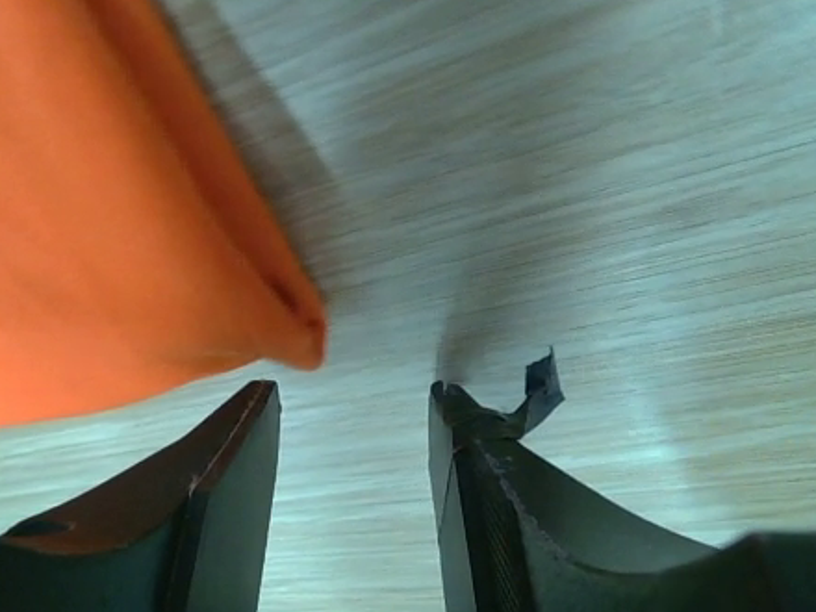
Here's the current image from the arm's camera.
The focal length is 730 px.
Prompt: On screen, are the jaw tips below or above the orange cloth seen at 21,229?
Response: Below

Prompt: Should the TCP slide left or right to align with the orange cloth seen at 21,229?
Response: Left

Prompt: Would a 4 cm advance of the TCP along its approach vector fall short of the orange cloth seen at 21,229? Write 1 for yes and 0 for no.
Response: 0

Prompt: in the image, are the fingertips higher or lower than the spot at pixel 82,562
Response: Higher

